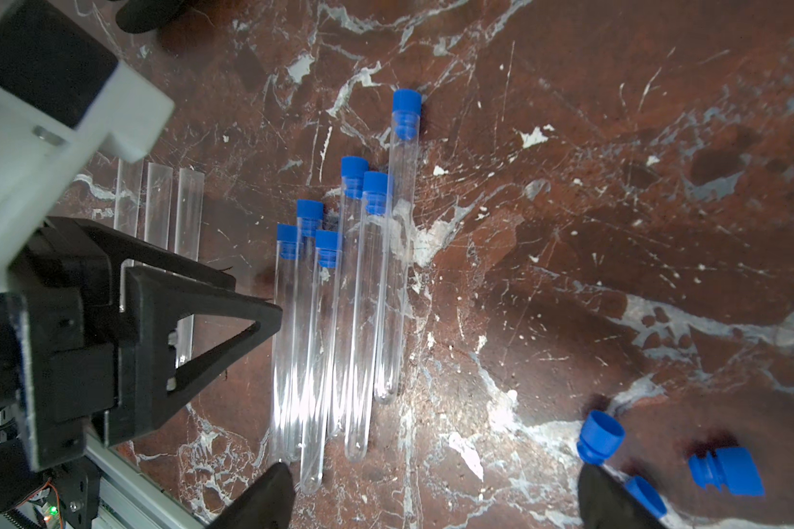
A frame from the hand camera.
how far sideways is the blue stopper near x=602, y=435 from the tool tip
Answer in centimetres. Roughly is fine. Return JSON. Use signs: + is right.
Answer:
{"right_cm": 7}
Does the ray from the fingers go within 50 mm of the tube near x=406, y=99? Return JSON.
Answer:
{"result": false}
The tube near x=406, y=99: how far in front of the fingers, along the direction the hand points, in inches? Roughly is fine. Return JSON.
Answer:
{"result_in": 5}
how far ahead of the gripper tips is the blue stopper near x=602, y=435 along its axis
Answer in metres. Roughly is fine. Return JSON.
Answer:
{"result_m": 0.04}
